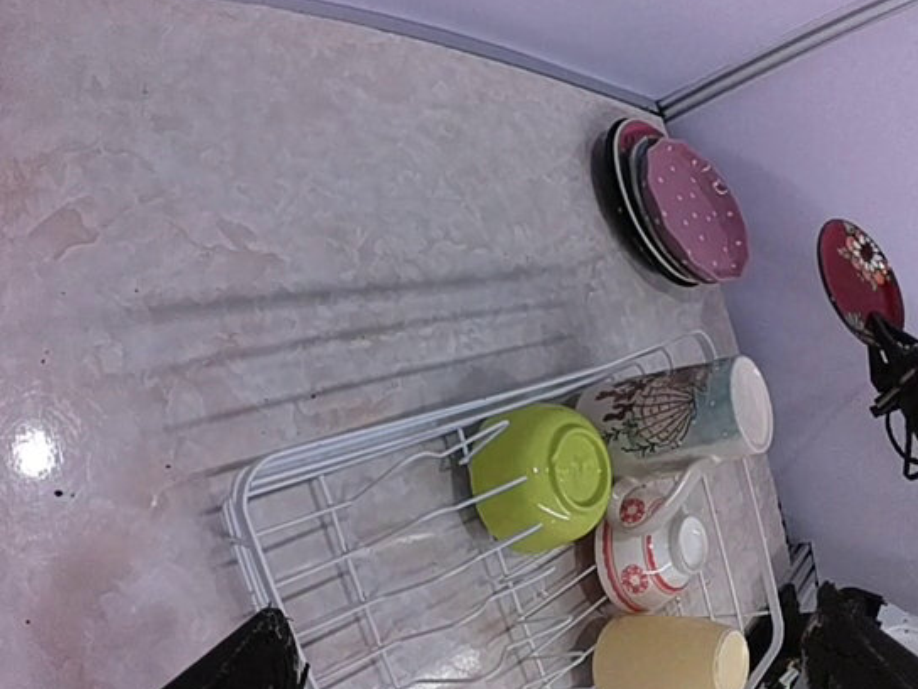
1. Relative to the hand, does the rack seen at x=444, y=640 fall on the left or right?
left
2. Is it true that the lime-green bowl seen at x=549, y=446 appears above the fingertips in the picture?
yes
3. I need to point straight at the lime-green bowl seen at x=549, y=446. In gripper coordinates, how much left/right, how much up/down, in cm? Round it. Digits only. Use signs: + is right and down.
(1, 14)
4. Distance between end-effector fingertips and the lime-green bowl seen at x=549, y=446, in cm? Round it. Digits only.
29
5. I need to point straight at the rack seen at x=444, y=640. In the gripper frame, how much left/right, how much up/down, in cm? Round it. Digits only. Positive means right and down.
(-7, 25)
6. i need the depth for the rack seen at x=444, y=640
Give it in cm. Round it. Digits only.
37
